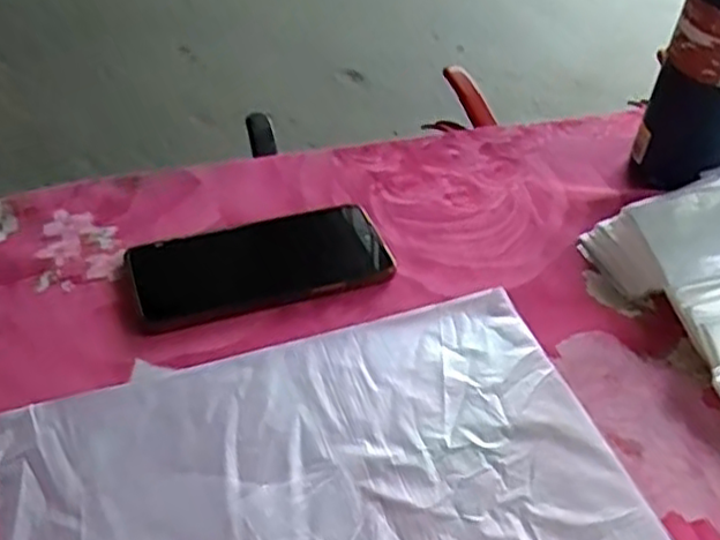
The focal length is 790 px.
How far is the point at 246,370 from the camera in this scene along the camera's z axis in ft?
1.464

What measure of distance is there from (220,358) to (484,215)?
0.217 meters

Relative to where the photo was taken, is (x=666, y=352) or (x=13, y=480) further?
(x=666, y=352)

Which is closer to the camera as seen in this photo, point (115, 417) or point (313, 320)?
point (115, 417)

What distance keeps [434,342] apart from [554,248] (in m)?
0.123

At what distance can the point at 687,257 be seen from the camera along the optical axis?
48.6cm

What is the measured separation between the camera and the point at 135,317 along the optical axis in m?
0.464

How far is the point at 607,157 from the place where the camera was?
2.013 ft

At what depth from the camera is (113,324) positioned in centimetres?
46.5

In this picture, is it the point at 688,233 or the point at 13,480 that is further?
the point at 688,233

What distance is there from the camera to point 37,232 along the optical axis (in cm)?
51.5

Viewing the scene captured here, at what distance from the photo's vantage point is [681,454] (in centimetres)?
42.1

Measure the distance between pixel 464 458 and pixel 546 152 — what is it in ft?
0.948

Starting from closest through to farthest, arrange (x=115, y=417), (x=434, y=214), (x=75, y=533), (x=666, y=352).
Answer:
(x=75, y=533)
(x=115, y=417)
(x=666, y=352)
(x=434, y=214)

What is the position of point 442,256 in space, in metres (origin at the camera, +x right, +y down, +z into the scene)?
(0.055, -0.009, 0.523)

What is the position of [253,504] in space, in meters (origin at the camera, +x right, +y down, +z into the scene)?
(-0.052, 0.115, 0.388)

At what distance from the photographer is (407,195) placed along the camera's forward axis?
1.862 ft

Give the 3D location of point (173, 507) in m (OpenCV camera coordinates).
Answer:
(-0.091, 0.116, 0.389)

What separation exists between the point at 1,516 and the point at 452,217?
333mm

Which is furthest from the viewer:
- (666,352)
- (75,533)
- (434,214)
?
(434,214)

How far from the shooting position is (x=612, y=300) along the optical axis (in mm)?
505

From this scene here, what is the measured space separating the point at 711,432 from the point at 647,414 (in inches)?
1.34

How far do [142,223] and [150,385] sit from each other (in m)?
0.125
